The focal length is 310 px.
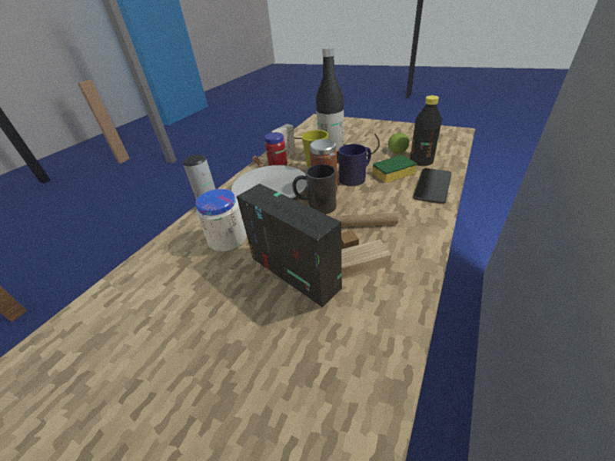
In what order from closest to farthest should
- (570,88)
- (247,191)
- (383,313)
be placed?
1. (383,313)
2. (247,191)
3. (570,88)

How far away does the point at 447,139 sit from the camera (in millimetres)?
995

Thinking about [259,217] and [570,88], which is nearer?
[259,217]

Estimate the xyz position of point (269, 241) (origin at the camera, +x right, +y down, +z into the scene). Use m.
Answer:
(-0.066, 0.019, 0.533)

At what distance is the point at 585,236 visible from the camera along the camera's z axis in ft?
1.671

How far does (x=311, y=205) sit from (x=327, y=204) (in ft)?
0.130

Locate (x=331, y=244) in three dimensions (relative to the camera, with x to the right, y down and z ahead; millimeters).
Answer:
(36, 21, 459)

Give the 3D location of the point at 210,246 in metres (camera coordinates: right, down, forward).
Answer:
(-0.208, 0.034, 0.653)

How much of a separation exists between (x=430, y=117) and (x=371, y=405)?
69.3cm

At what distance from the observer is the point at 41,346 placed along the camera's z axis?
505mm

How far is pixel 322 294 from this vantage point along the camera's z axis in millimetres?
502

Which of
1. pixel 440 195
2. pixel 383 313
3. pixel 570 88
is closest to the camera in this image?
pixel 383 313

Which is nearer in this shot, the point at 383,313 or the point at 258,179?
the point at 383,313

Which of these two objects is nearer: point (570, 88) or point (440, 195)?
point (440, 195)

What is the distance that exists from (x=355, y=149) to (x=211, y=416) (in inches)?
26.59

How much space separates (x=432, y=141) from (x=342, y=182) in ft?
0.877

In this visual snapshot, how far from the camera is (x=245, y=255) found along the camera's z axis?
0.639 m

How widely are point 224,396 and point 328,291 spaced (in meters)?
0.216

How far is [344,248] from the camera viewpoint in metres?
0.606

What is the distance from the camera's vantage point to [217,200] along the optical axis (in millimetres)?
605

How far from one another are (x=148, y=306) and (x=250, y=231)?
0.227 m

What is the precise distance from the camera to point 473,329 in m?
1.170

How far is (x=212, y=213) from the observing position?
1.930ft
